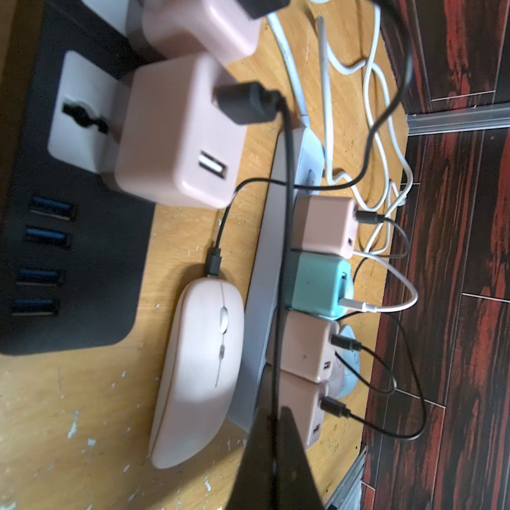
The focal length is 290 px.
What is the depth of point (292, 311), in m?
0.211
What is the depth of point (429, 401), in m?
0.609
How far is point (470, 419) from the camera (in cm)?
56.9
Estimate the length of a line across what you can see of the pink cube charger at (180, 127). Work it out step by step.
Physical size ≈ 4.0 cm
Endpoints: (125, 116), (244, 140)
Apparent size = √((244 - 125)² + (140 - 116)²) = 121 px
